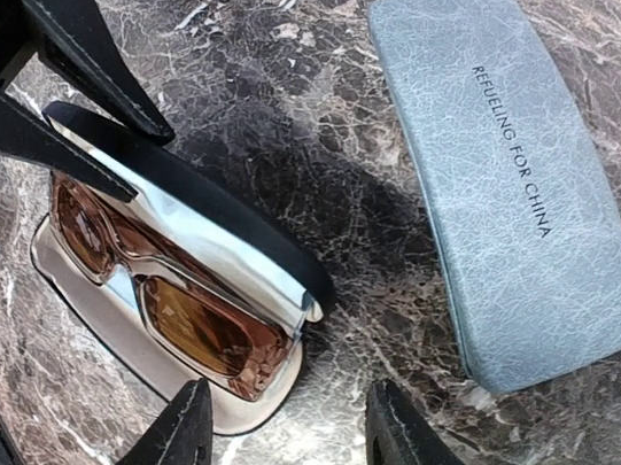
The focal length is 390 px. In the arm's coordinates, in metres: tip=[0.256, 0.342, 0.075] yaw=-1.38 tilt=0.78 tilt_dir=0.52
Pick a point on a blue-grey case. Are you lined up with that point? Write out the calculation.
Blue-grey case: pixel (540, 270)
Spot straight below the gripper: (337, 366)
Error right in the picture ≈ 0.075 m
Error up in the picture ≈ 0.031 m
Picture right, in the arm's axes = (cos(yaw), sin(yaw)) = (cos(-1.38), sin(-1.38)) = (0.190, -0.982)
Picture up, in the arm's axes = (-sin(yaw), cos(yaw)) = (0.982, 0.190)
Move = error right * picture right + error up * picture up = 0.075 * (0.190, -0.982) + 0.031 * (0.982, 0.190) = (0.045, -0.068) m
New position = tip + move = (0.256, 0.342) + (0.045, -0.068) = (0.301, 0.274) m
Length of the move = sqrt(0.045^2 + (-0.068)^2) = 0.082 m
Lined up (within 0.02 m)? 0.082 >= 0.02, so no
